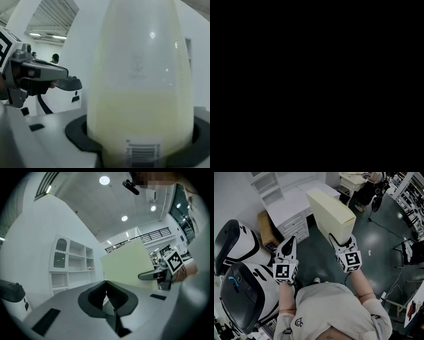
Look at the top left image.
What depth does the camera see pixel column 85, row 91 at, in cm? I'd say 148.3 cm.
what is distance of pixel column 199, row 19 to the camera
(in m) 0.715 m from the camera.
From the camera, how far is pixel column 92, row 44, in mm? Approximately 1423 mm.
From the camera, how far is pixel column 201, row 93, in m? It's about 0.869 m away.
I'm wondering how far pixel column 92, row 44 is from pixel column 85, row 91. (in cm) That's roughly 75.7 cm.
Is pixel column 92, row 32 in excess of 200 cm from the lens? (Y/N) N
